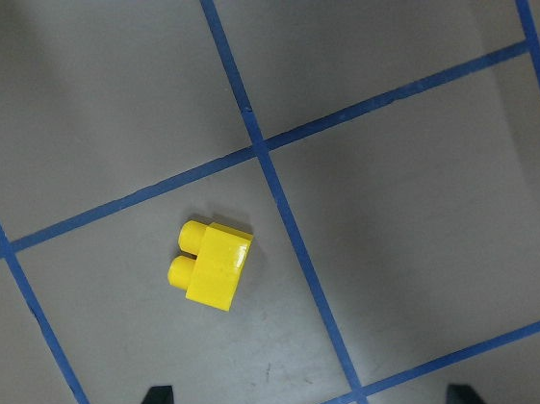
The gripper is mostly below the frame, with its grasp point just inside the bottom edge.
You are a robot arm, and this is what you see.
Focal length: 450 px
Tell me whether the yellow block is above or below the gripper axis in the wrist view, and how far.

0.008 metres up relative to the gripper axis.

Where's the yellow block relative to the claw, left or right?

Left!

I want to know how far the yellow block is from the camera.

The camera is 0.362 metres from the yellow block.

